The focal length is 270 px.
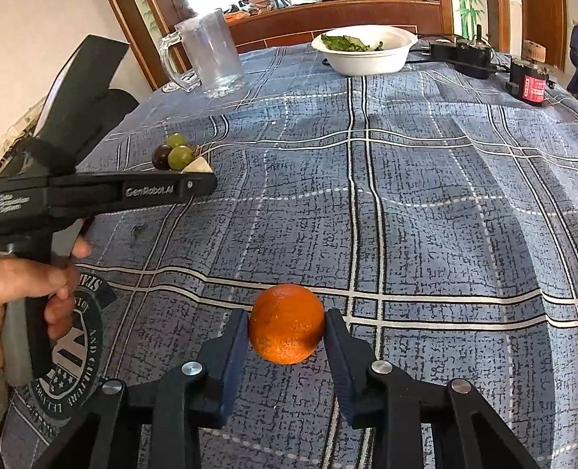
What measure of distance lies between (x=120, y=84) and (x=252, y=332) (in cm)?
177.3

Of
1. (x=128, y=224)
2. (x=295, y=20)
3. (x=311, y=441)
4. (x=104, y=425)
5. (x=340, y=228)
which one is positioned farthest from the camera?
(x=295, y=20)

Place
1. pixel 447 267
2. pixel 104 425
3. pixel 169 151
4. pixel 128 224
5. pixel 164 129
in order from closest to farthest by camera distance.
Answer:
1. pixel 104 425
2. pixel 447 267
3. pixel 128 224
4. pixel 169 151
5. pixel 164 129

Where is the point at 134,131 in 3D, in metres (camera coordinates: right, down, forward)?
(-0.277, -0.190, 0.412)

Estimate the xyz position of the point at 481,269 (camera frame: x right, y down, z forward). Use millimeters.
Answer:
(108, 19, 125)

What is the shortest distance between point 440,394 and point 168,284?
16.7 centimetres

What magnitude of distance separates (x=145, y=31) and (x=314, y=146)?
5.182ft

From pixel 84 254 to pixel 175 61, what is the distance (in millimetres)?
1397

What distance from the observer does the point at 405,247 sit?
5.74 inches

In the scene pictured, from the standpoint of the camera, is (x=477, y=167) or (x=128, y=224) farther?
(x=128, y=224)

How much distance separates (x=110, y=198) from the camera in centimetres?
10.9

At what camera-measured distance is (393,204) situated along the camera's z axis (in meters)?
0.167

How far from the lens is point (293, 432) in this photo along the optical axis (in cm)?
9.9

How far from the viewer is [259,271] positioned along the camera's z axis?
162 millimetres

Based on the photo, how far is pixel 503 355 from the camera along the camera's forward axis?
0.305ft

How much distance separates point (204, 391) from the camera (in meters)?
0.067

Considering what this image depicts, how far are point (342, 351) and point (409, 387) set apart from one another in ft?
0.091

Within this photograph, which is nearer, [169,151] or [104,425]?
[104,425]

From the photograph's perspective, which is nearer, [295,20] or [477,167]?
[477,167]

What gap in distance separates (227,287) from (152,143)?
0.261m

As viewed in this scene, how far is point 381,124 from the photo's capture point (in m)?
0.233

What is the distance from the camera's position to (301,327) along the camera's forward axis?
0.335 ft

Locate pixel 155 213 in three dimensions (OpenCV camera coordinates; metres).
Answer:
(-0.122, -0.020, 0.228)
